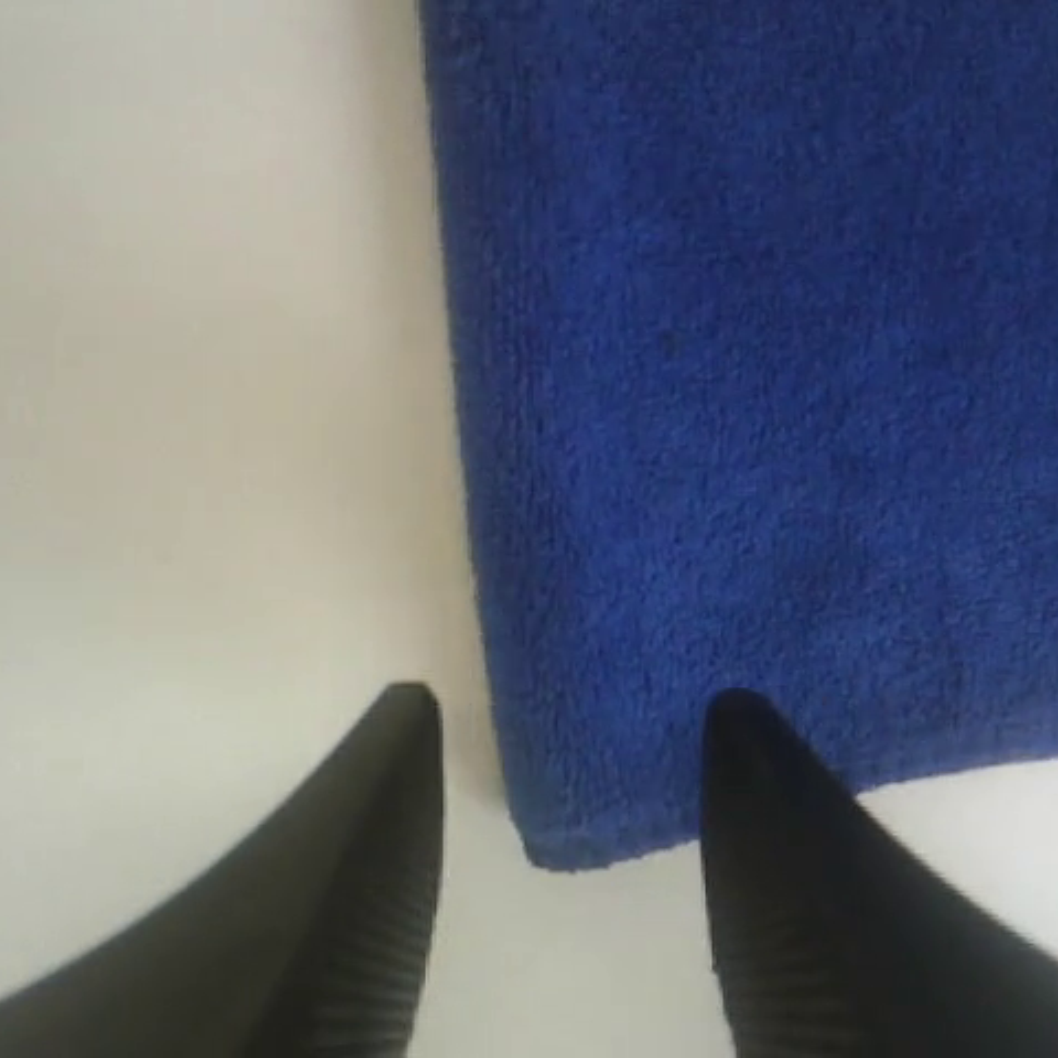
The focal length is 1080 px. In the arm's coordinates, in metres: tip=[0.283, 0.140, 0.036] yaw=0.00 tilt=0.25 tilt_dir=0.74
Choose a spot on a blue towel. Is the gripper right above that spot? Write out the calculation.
Blue towel: pixel (867, 309)
Where the gripper would land: (526, 676)
Offset right in the picture ≈ 0.047 m
Offset up in the picture ≈ 0.050 m
Picture right, in the arm's axes = (cos(yaw), sin(yaw)) = (cos(0.00), sin(0.00)) = (1.000, 0.000)
Picture up, in the arm's axes = (-sin(yaw), cos(yaw)) = (0.000, 1.000)
Move = offset right × picture right + offset up × picture up = 0.047 × (1.000, 0.000) + 0.050 × (0.000, 1.000) = (0.047, 0.050) m
Target = tip + move = (0.283, 0.140) + (0.047, 0.050) = (0.330, 0.190) m
Distance to move = √(0.047² + 0.050²) = 0.069 m
Lined up (within 0.02 m)? 0.069 ≥ 0.02, so no
